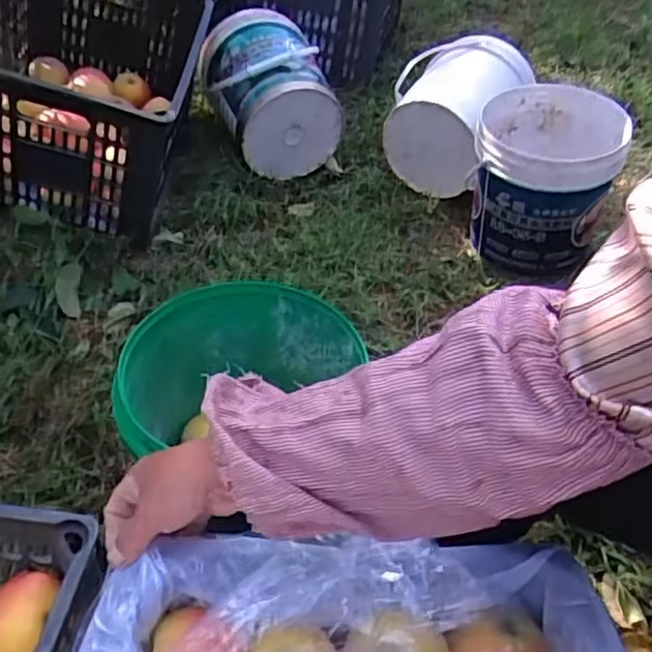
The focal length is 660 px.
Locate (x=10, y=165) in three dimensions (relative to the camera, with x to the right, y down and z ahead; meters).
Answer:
(-0.484, -0.247, 1.022)

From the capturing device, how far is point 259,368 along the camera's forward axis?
856 mm

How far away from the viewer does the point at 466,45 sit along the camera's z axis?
121.0 cm

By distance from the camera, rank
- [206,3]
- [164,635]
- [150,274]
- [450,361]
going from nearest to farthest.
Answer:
[450,361]
[164,635]
[150,274]
[206,3]

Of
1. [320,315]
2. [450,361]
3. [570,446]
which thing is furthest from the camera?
[320,315]

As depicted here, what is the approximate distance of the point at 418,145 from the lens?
1208mm

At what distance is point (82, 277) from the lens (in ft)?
3.384

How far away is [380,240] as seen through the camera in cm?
117.4

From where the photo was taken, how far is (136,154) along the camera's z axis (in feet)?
3.333

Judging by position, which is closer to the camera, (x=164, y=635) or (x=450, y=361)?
(x=450, y=361)

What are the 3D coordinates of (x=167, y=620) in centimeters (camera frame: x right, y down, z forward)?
(-11.5, 21.3, 48.2)

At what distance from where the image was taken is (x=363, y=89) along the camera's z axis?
151.3 cm

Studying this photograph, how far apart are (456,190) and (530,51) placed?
680 mm

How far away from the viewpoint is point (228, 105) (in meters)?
1.205

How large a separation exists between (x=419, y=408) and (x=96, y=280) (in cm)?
80.5

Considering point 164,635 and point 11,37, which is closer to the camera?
point 164,635

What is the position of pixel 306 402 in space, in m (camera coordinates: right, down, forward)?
(-0.012, 0.049, 0.423)

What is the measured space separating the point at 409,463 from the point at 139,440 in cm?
32.9

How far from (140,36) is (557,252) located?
2.986ft

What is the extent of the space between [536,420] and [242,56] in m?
1.062

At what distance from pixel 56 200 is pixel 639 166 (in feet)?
3.613

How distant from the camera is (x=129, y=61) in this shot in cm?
137.1

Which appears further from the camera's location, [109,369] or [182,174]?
[182,174]
